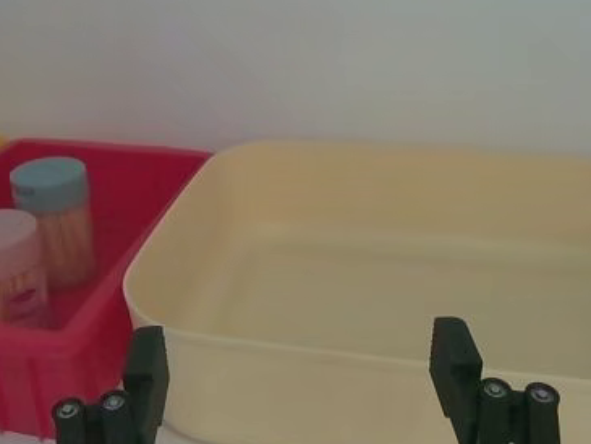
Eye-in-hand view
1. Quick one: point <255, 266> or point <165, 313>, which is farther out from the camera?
Point <255, 266>.
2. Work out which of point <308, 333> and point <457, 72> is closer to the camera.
Point <308, 333>.
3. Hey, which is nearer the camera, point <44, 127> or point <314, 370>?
Point <314, 370>.
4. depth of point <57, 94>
554 millimetres.
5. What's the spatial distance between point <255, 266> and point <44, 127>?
251 millimetres.
